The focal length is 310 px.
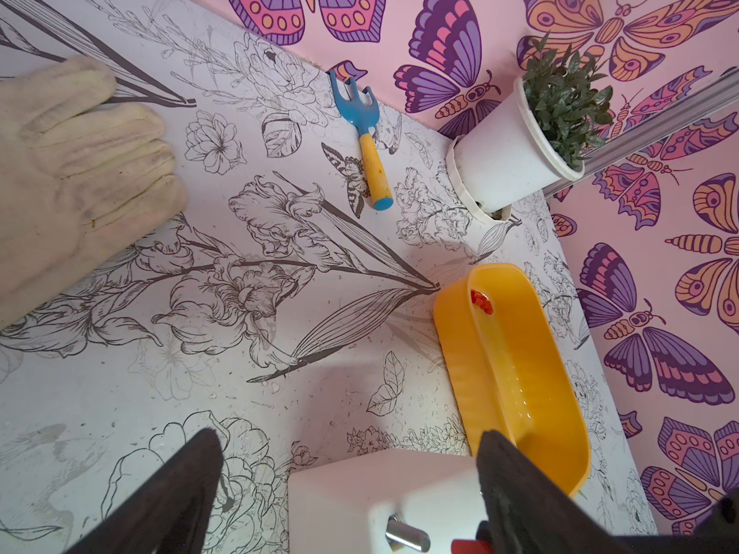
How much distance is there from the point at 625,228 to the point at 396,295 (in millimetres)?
637

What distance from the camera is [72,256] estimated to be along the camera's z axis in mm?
190

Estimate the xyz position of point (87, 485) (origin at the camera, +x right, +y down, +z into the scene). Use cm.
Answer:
(-16.3, 11.3, 17.1)

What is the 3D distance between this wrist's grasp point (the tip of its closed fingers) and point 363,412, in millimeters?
212

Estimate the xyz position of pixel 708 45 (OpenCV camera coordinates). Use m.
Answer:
(0.546, -0.350, 0.531)

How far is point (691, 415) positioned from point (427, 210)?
0.62m

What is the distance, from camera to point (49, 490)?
0.16 meters

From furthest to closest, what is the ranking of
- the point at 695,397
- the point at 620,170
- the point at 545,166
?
the point at 620,170
the point at 695,397
the point at 545,166

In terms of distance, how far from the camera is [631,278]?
0.69 meters

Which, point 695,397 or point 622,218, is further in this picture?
point 622,218

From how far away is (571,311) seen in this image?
666 mm

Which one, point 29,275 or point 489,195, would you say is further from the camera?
point 489,195

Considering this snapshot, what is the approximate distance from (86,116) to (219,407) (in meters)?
0.23

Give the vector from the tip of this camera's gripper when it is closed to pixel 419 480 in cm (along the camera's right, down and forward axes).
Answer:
(3.5, 6.6, 9.6)

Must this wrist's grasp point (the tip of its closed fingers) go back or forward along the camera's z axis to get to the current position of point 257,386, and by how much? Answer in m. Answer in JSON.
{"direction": "forward", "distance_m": 0.149}

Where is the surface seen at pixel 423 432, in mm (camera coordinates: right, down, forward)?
(56, 153, 333)

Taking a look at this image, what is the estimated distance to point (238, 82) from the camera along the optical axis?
12.83 inches

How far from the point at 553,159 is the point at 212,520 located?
514 millimetres

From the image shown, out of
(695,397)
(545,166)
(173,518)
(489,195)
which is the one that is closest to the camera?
(173,518)

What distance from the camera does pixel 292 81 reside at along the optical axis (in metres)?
0.38

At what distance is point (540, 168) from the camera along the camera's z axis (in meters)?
0.46

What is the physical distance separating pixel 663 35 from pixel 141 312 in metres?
0.78

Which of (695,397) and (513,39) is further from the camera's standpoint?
(695,397)

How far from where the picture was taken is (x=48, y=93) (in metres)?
0.21

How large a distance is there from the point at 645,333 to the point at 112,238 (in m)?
0.88

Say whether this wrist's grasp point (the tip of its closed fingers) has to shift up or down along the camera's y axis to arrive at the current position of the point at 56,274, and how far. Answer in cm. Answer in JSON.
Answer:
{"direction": "up", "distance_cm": 5.0}

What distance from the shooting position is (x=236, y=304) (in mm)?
254
